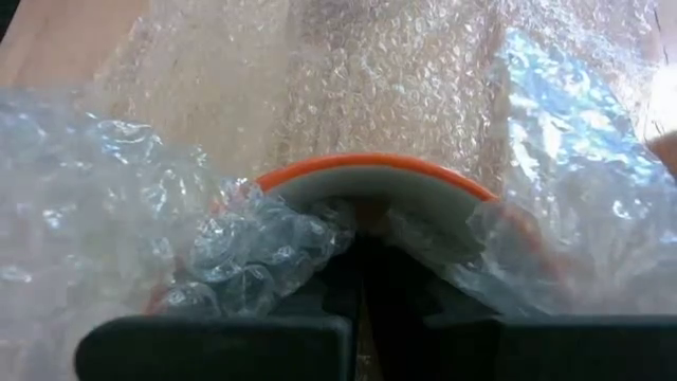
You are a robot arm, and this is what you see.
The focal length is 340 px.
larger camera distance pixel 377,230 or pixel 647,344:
pixel 377,230
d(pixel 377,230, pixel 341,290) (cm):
3.9
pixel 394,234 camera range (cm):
10.4
